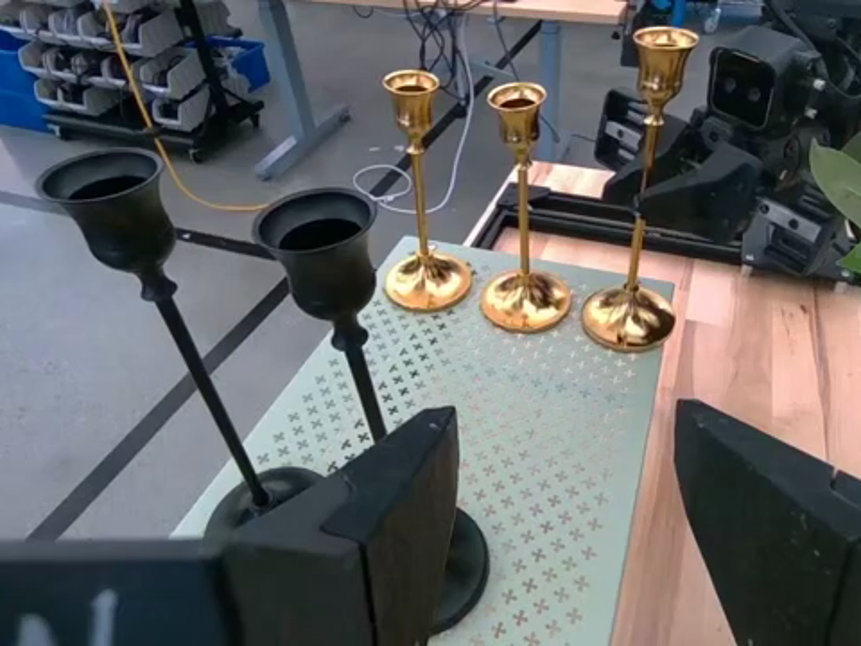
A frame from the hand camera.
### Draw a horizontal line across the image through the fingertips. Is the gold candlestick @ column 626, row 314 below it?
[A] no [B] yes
[A]

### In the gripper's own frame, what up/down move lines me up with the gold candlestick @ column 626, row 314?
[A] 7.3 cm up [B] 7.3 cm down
[B]

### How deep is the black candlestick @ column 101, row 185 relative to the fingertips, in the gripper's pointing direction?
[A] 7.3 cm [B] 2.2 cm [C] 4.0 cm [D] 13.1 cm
[A]

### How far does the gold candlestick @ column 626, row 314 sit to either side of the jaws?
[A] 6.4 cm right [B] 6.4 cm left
[A]

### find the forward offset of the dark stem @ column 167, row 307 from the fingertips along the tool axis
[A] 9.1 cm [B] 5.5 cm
[A]

